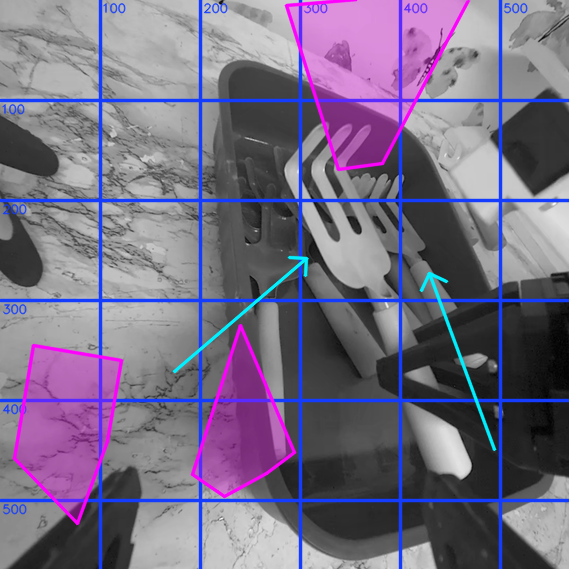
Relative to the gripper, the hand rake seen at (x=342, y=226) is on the right.
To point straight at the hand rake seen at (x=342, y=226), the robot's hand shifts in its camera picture up.
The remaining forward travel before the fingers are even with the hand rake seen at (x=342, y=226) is 0.188 m.
